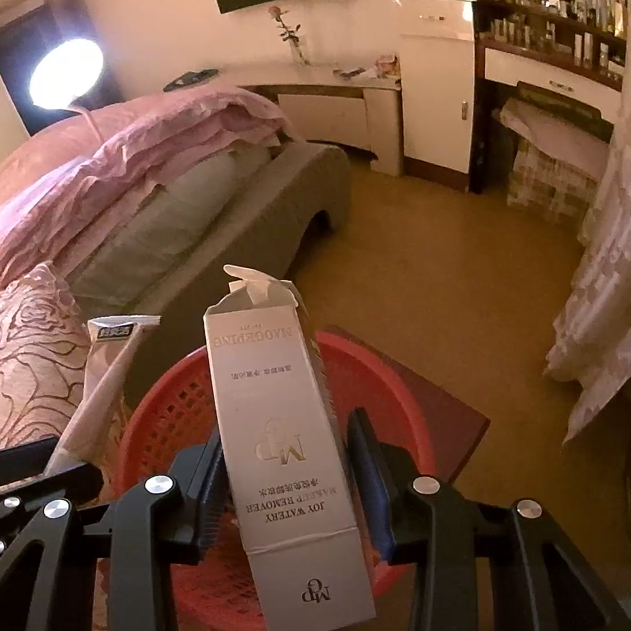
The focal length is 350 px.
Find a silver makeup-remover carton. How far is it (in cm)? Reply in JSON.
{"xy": [280, 433], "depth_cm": 9.6}
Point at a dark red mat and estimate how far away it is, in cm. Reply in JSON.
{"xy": [434, 410], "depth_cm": 37.6}
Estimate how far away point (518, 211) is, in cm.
106.0
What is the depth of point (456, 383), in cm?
74.5
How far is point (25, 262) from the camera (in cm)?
54.2
